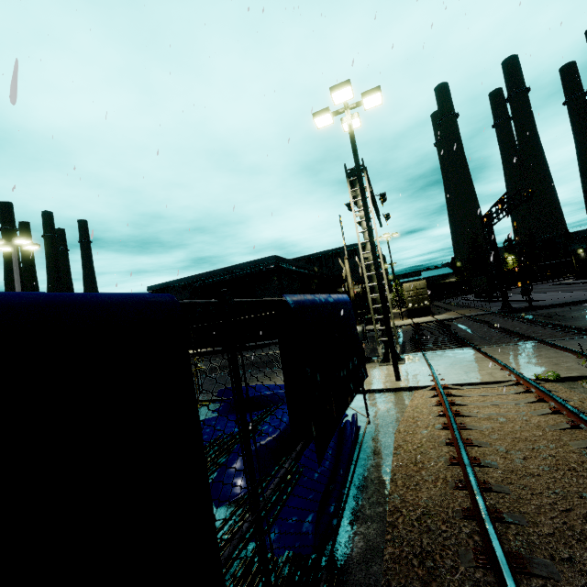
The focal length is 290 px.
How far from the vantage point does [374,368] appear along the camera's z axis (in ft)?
40.6

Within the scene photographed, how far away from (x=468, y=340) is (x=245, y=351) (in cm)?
2137

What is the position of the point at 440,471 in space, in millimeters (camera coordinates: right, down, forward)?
(2300, 2787, 4586)

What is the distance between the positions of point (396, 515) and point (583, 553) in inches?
73.5

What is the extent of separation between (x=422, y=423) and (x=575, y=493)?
117 inches

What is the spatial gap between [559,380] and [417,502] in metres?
6.55

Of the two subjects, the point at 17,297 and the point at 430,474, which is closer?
the point at 17,297

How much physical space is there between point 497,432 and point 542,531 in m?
2.59

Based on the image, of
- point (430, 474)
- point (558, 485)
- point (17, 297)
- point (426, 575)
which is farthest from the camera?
point (430, 474)

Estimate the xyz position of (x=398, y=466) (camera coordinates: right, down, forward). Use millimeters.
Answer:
(1831, 3014, 5117)

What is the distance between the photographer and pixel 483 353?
37.4ft

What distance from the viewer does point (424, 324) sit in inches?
1067

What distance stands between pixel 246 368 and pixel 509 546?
58.3ft

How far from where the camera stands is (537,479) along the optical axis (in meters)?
4.07

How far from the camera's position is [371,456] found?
5.70m

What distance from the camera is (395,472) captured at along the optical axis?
4.95 meters

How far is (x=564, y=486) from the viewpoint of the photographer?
3846mm

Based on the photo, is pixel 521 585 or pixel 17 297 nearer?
pixel 17 297

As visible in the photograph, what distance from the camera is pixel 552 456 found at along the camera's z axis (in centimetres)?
453

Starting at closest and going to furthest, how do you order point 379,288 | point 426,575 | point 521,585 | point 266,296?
point 521,585 < point 426,575 < point 379,288 < point 266,296

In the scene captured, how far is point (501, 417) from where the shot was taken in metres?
6.16

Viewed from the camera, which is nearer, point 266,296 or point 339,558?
point 339,558

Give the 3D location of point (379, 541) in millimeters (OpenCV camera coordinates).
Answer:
(1070, 3096, 3662)
